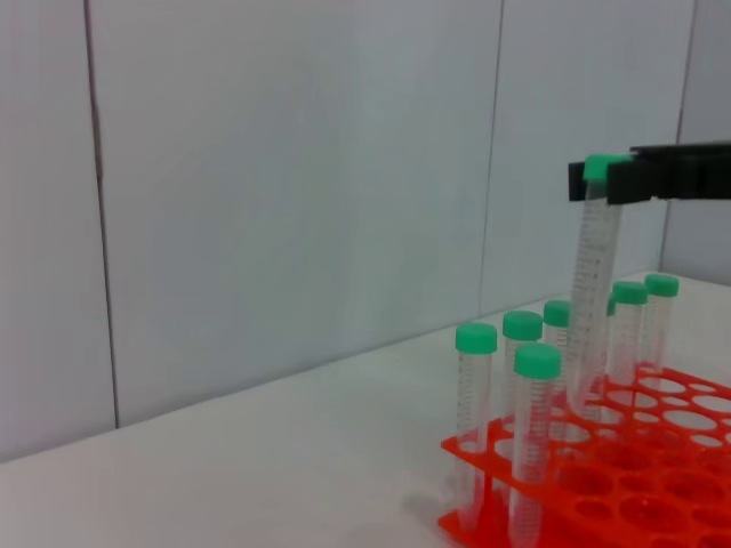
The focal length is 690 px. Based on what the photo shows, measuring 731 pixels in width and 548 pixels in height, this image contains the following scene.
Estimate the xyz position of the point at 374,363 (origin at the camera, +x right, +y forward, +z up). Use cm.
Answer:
(1.4, 61.6, -7.7)

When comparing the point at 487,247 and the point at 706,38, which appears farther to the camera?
the point at 706,38

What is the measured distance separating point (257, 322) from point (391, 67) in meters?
0.242

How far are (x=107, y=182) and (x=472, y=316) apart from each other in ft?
1.361

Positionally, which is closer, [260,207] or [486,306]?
[260,207]

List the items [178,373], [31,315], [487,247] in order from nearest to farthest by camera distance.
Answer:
[31,315]
[178,373]
[487,247]

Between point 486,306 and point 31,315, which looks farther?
point 486,306

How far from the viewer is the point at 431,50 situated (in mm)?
616

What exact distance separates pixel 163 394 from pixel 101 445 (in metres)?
0.065

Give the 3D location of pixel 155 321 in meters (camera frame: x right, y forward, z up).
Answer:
(-0.146, 0.504, -0.032)

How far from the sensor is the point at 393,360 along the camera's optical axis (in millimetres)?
627

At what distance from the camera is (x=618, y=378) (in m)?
0.450

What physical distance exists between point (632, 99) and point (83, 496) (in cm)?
73.8

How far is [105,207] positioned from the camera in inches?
18.16

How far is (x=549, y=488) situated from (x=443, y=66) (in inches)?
16.32

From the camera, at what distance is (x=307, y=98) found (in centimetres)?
54.4

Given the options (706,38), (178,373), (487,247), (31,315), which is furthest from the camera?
(706,38)

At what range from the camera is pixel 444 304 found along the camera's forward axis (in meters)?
0.708

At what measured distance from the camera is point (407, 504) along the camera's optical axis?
411mm

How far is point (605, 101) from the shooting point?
809 millimetres

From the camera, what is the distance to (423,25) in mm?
603

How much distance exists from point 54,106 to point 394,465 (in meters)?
0.309

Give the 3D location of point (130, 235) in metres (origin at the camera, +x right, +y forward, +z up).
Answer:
(-0.155, 0.477, 0.028)
